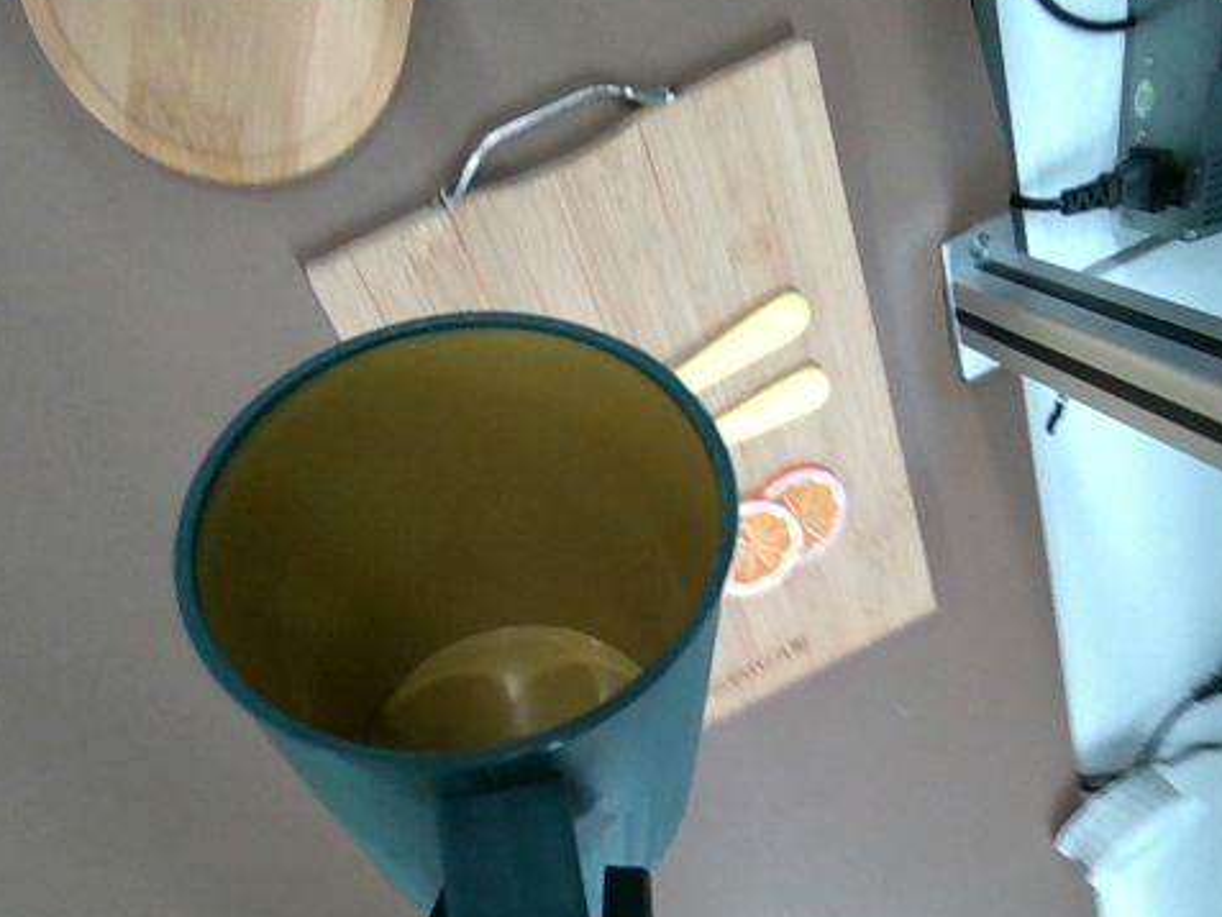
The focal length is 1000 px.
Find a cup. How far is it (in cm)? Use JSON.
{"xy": [459, 536], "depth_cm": 19.6}
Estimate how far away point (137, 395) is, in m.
0.429
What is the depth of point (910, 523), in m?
0.570
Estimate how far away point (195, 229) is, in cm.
40.5
